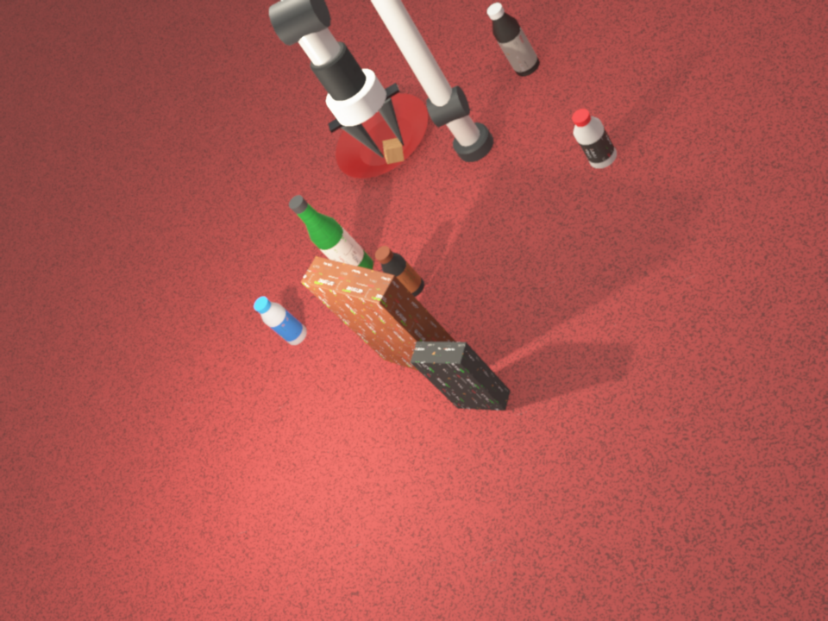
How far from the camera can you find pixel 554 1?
2139mm

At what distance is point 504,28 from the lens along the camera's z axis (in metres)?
1.969

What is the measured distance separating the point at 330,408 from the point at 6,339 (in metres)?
1.053

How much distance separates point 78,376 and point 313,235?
2.419ft

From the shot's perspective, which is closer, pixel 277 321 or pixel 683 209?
pixel 683 209

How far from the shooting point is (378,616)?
159.5cm

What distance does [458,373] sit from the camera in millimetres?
1588

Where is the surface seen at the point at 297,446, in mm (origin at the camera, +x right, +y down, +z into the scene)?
(-212, 248, 1854)

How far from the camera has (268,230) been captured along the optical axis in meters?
2.209

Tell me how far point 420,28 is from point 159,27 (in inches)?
38.12

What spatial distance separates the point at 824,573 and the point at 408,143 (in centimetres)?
119.7

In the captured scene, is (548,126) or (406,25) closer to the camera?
(406,25)

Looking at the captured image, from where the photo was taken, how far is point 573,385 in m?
1.637

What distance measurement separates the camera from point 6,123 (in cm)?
306.6

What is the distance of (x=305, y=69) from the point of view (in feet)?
8.044

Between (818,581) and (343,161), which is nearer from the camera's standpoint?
(818,581)

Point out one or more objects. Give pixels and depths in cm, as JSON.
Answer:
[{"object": "bottle", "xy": [330, 235], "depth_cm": 188.8}]

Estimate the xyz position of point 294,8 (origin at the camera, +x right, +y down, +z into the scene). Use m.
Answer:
(-0.162, -0.410, 1.378)
